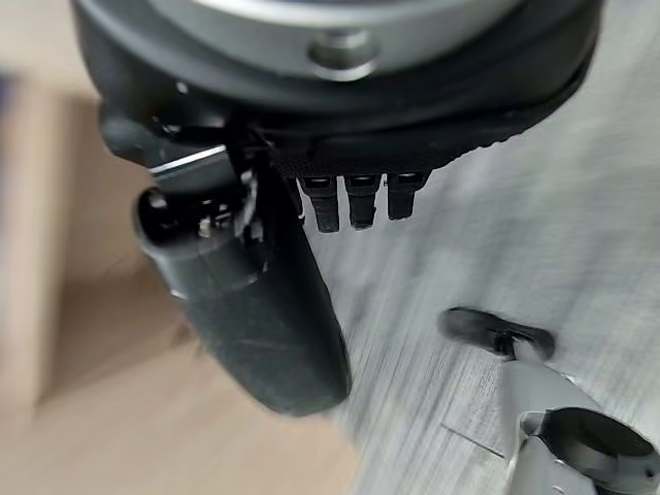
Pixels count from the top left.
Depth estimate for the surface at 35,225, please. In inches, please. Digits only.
15.0
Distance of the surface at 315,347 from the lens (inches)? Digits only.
2.8
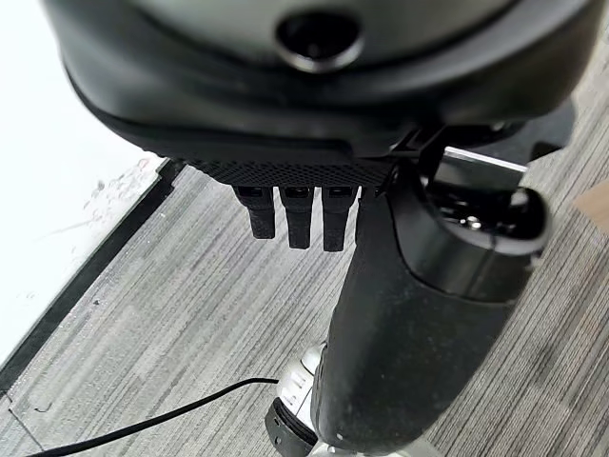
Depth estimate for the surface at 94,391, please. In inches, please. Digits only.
24.1
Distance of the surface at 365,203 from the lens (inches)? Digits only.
2.9
